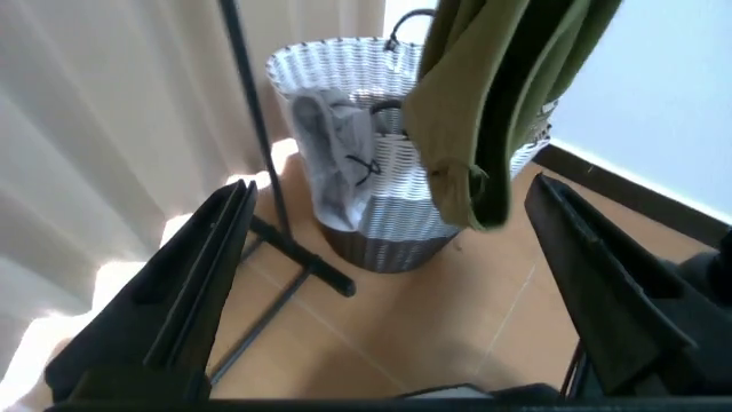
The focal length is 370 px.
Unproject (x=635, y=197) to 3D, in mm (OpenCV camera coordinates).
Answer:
(819, -31, 1118)

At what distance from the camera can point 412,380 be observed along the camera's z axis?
79.8 centimetres

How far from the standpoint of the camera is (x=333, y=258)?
0.984 meters

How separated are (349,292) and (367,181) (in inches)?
14.59

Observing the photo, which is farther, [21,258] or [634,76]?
[634,76]

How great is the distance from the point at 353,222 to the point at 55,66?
56.5 cm

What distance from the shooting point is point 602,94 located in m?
1.027

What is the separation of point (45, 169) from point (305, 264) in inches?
22.10

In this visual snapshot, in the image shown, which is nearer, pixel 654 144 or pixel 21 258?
pixel 21 258

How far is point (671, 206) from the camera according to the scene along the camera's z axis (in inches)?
41.89

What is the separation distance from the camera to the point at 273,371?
32.00 inches

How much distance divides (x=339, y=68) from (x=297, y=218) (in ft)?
1.373

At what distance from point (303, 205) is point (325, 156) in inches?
19.19

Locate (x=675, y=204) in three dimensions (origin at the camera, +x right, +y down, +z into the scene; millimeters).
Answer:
(888, -9, 1055)

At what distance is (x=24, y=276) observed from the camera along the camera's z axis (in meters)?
0.740

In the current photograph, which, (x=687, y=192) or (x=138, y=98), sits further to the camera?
(x=687, y=192)

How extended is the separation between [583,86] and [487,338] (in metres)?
0.742

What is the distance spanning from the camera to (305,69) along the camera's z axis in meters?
0.842

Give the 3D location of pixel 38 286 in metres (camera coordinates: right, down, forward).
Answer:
(-0.678, 0.165, 0.775)

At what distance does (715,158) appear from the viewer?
0.958 metres

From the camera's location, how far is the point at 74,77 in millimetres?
648
